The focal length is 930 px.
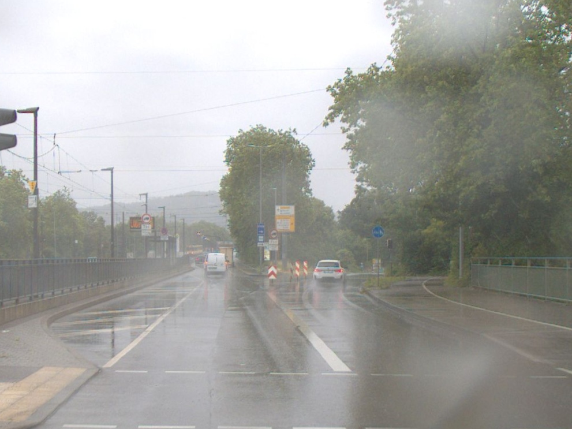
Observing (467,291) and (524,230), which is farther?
(467,291)

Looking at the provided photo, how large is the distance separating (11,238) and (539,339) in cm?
1003

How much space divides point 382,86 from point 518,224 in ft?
25.9

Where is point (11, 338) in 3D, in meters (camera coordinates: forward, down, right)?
(15.56, 2.00, -4.65)

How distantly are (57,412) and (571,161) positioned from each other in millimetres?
31687

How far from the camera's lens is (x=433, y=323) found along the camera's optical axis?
73.3 feet

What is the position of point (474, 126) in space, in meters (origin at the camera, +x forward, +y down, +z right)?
(40.87, -3.63, 8.15)

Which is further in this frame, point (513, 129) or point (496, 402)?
point (513, 129)

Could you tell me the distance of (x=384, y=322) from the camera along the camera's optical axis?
47.3 metres

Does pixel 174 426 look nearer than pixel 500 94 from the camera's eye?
Yes

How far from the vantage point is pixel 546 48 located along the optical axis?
36.6 m

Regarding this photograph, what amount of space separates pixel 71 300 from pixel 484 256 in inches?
825

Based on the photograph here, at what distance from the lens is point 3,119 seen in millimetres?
10461

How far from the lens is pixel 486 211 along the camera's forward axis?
39.5 metres

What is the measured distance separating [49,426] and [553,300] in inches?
901

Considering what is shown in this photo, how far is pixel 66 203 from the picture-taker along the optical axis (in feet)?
34.7

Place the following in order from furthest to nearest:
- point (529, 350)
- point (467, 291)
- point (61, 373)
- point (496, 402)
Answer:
1. point (467, 291)
2. point (529, 350)
3. point (61, 373)
4. point (496, 402)

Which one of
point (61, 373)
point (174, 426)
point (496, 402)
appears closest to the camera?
point (174, 426)

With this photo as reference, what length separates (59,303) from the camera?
24707 millimetres

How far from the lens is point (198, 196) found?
186 feet

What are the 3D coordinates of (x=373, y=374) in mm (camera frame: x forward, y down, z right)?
(46954, 7709, 4427)

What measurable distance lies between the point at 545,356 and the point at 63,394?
328 inches

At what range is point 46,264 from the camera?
24116mm
